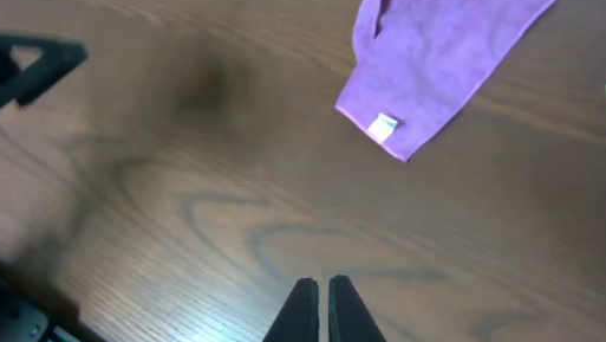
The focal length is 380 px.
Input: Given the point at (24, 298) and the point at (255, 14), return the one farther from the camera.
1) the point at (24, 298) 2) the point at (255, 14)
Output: 2
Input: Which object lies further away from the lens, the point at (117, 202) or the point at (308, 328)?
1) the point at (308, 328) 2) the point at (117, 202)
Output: 2
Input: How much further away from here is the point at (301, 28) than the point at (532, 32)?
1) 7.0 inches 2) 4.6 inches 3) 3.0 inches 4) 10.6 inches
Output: 3
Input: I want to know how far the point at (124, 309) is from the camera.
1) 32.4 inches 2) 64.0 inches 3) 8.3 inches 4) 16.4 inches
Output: 4
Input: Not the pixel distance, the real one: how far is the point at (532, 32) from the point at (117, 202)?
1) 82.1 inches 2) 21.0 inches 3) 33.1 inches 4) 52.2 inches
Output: 2
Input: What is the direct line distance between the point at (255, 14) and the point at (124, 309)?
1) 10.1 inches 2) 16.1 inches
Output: 2
